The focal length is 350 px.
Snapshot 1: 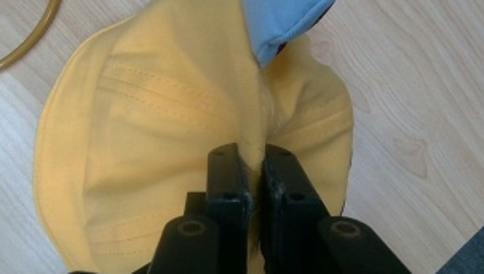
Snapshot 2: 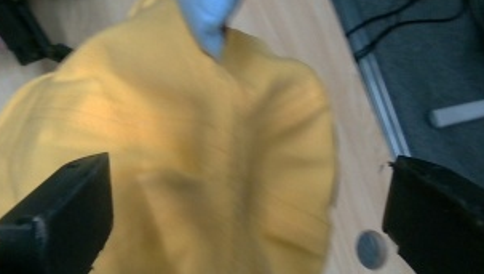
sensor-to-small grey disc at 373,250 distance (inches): 17.9
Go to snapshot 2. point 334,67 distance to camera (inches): 20.2
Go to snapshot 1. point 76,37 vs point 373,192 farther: point 373,192
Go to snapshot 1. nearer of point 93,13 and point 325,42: point 93,13
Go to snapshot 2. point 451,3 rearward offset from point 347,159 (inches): 45.8
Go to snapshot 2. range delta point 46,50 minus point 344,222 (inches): -4.6
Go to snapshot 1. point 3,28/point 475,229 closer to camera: point 3,28
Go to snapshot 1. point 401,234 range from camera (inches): 10.5
